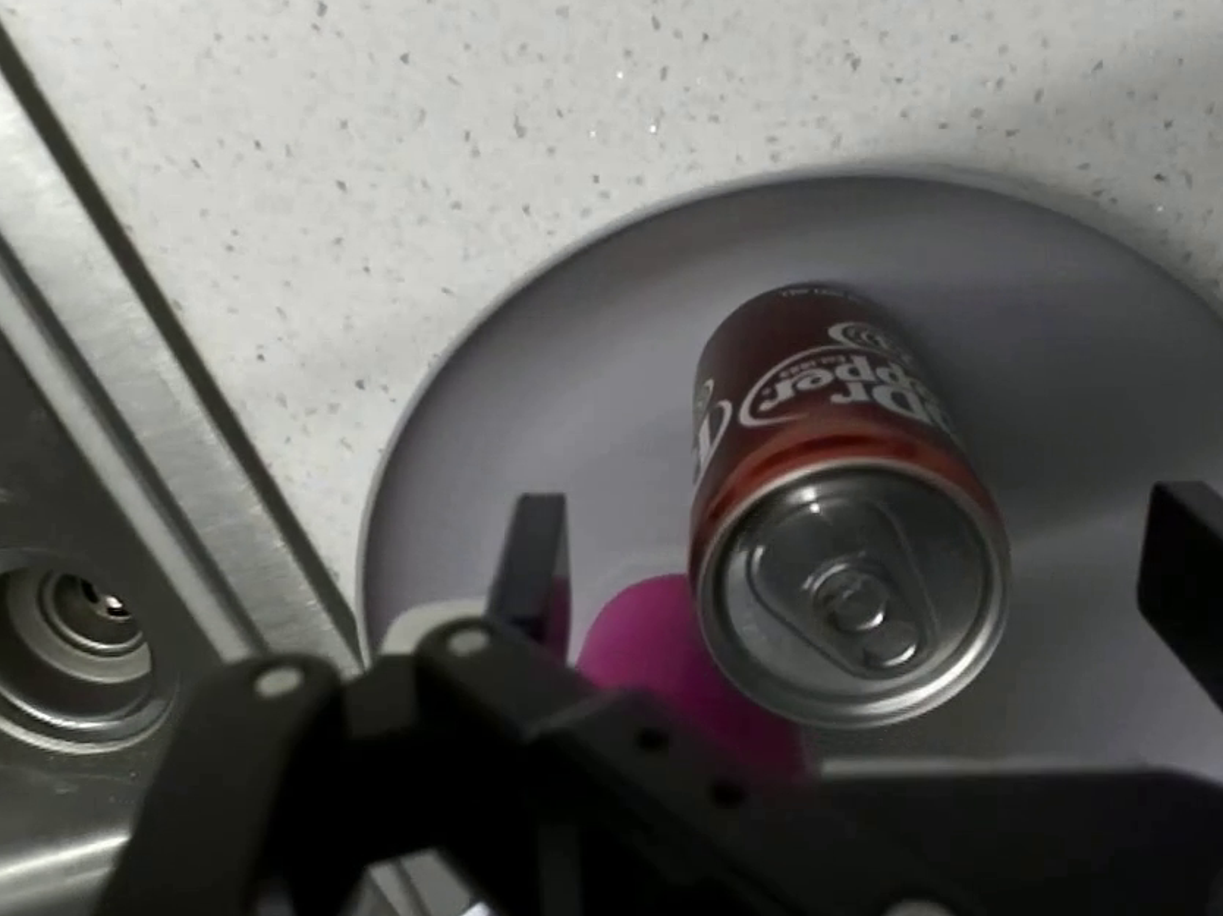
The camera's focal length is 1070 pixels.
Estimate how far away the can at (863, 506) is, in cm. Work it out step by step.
Actual span: about 5.3 cm
Edges: (692, 506), (997, 506)
Span in the image = 997 - 692 = 305 px
Depth = focal length * actual span / span in the image = 1070 * 5.3 / 305 = 18.6 cm
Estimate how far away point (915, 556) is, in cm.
18.3
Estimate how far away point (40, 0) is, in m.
0.253
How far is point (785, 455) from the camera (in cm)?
18.4
